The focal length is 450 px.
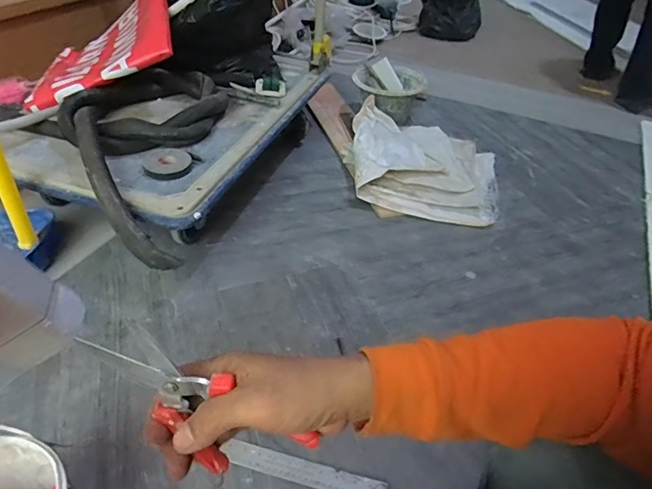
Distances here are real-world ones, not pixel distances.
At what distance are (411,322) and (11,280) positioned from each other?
78.5cm

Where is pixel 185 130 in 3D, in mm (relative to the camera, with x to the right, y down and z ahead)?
(-305, -248, 989)

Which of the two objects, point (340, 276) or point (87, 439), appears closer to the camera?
point (87, 439)

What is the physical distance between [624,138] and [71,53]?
1.772 m

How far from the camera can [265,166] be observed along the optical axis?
1.307 m

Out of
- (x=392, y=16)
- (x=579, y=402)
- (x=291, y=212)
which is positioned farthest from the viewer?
(x=392, y=16)

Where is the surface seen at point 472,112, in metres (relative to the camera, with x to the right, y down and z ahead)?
(0.538, -0.485, 1.672)

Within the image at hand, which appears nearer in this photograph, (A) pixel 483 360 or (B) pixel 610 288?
(A) pixel 483 360

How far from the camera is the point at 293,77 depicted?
4.412ft

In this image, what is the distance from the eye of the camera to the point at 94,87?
1.040 m

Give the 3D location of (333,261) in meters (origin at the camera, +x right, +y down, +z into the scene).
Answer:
(0.018, 0.040, 1.074)

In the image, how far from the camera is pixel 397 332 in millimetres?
915

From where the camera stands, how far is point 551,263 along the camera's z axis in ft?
3.651

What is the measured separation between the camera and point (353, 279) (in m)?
1.031

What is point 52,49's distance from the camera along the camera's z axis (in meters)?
1.226

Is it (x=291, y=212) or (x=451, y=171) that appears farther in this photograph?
(x=451, y=171)

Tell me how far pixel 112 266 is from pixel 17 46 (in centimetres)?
66.4

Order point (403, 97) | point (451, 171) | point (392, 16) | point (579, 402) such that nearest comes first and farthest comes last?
point (579, 402) < point (451, 171) < point (403, 97) < point (392, 16)

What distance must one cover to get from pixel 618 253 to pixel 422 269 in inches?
21.13

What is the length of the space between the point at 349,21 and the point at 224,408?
2.174 meters

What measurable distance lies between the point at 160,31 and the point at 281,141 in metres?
0.436

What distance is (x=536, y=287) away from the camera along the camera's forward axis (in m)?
1.051

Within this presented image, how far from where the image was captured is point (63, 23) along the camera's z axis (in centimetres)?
123.4
